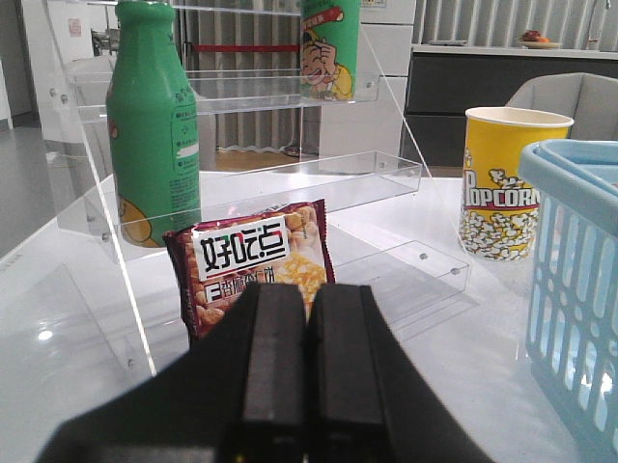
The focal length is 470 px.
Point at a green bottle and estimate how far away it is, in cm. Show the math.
Pixel: (153, 126)
Edge pixels: (107, 126), (197, 120)
Size in pixels = √((197 - 107)² + (126 - 120)²) = 90 px
Real size ≈ 6.5 cm
Distance from the camera = focal length × real size / size in pixels = 470 × 6.5 / 90 = 33.9 cm
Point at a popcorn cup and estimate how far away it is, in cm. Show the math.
Pixel: (509, 183)
Edge pixels: (511, 260), (520, 108)
Size in pixels = √((520 - 511)² + (260 - 108)²) = 152 px
Real size ≈ 19.6 cm
Distance from the camera = focal length × real size / size in pixels = 470 × 19.6 / 152 = 60.6 cm
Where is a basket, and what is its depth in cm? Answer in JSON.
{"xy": [569, 183], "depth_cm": 29.5}
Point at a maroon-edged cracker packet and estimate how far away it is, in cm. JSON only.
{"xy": [256, 259], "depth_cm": 37.0}
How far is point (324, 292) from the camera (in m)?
0.11
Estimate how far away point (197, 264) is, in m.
0.34
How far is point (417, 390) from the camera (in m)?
0.08
